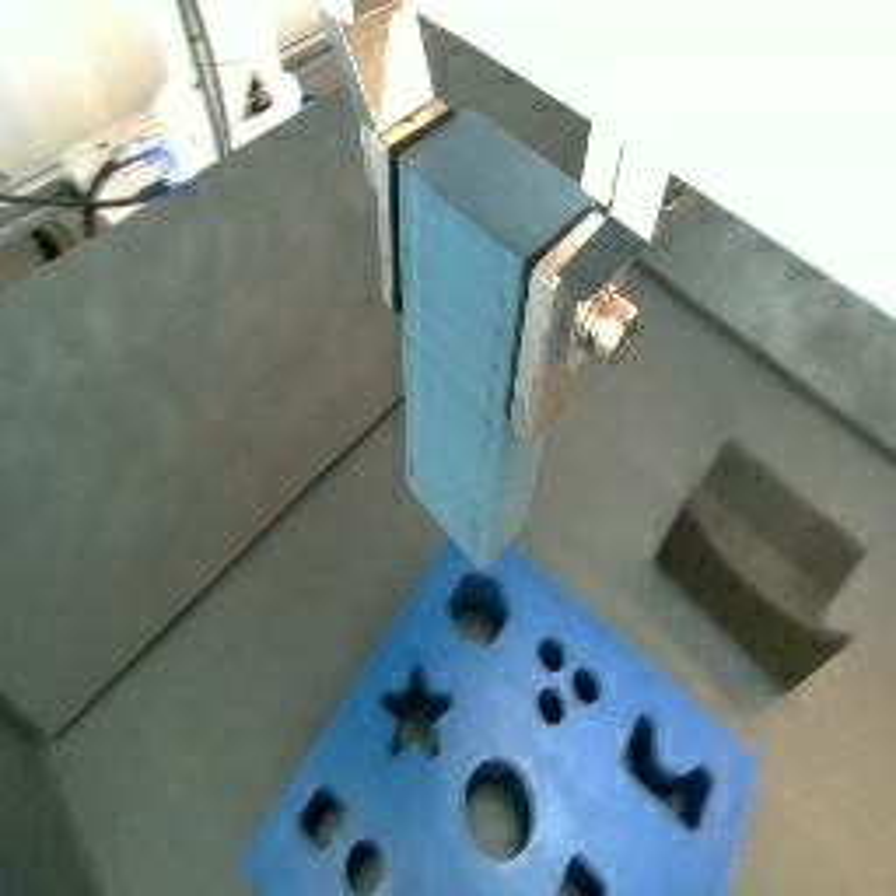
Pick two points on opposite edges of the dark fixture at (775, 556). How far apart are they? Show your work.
True span ~ 10.8 cm
Edges: (719, 624), (813, 511)
Span in the image = sqrt((813 - 719)**2 + (624 - 511)**2) = 147 px
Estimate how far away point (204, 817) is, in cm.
36.1
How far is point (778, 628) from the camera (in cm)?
38.1
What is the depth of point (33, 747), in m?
0.370
